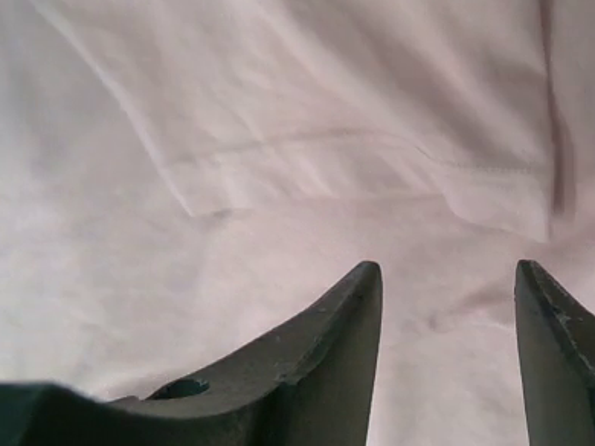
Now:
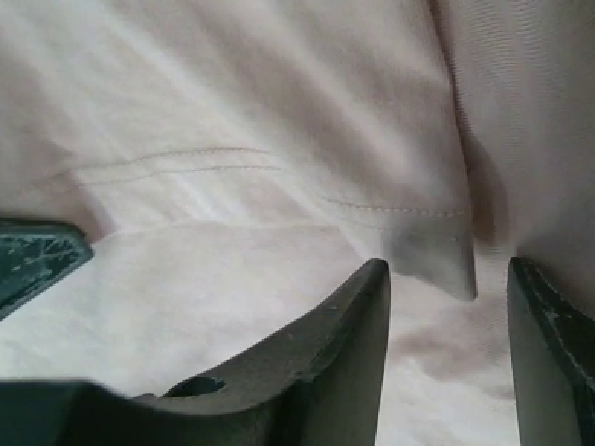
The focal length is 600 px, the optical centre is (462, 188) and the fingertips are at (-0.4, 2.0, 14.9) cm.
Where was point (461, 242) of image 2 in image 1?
[546, 193]
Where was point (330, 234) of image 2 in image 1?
[422, 202]
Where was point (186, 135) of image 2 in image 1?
[317, 121]
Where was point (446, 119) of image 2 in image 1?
[541, 99]
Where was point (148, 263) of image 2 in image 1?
[255, 237]
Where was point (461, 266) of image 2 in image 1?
[544, 212]
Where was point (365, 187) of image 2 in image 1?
[473, 152]
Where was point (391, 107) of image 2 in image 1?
[502, 90]
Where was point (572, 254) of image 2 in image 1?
out of view
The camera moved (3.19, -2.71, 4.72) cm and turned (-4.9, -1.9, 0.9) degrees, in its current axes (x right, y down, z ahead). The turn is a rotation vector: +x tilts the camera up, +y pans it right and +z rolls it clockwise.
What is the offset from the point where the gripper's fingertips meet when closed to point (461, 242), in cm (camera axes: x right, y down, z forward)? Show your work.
Match in image 1: (546, 193)
Lens distortion: small
With the camera's turn undone = (546, 193) rotated by (4.9, 1.9, -0.9) degrees = (566, 140)
Disparity in x = 566 - 461 = 105 px
Pixels from centre = 566 - 462 = 104 px
Depth = (focal length × move right - pixels from centre × move ahead) / disparity = (600 × 3.19 - 104 × 4.72) / 105 = (1914 - 490.88) / 105 = 1423.12 / 105 = 13.6 cm
Right of the camera = (x - centre x) × depth / focal length = (461 - 462) × 13.6 / 600 = 0.0 cm
Down from the camera = (y - centre y) × depth / focal length = (242 - 188) × 13.6 / 600 = 1.2 cm
Offset = (right, down, depth) - fingertips = (0.0, 1.2, 13.6) - (-0.4, 2.0, 14.9) = (0.4, -0.8, -1.3) cm
Between the fingers? maybe
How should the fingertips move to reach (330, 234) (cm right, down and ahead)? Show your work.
Match in image 1: (422, 202)
Lens distortion: small
With the camera's turn undone = (422, 202) rotated by (4.9, 1.9, -0.9) degrees = (442, 151)
Disparity in x = 442 - 330 = 112 px
Pixels from centre = 442 - 462 = -20 px
Depth = (focal length × move right - pixels from centre × move ahead) / disparity = (600 × 3.19 - (-20) × 4.72) / 112 = (1914 - (-94.4)) / 112 = 2008.4 / 112 = 17.9 cm
Right of the camera = (x - centre x) × depth / focal length = (330 - 462) × 17.9 / 600 = -3.9 cm
Down from the camera = (y - centre y) × depth / focal length = (234 - 188) × 17.9 / 600 = 1.4 cm
Offset = (right, down, depth) - fingertips = (-3.9, 1.4, 17.9) - (-0.4, 2.0, 14.9) = (-3.5, -0.6, 3.0) cm
Between the fingers? no
